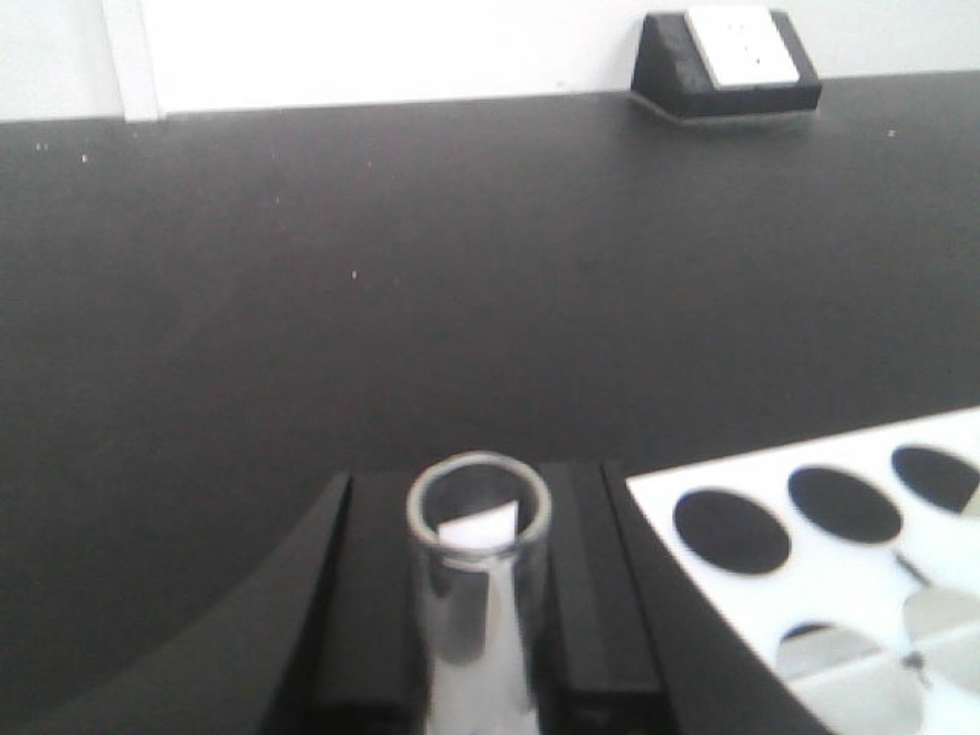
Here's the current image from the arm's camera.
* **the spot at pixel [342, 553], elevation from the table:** 5 inches
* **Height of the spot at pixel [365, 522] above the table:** 5 inches
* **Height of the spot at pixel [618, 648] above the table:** 6 inches
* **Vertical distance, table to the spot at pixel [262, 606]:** 6 inches
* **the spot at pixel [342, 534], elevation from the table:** 5 inches
